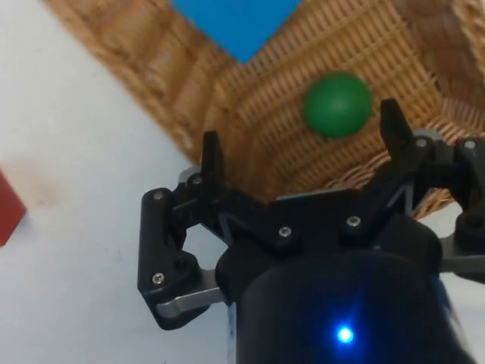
Prompt: What are the coordinates, in centimeters, of the green ball in a camera-centered frame with axes x forward, y right, z up?
Response: 28.6, 5.9, 5.6

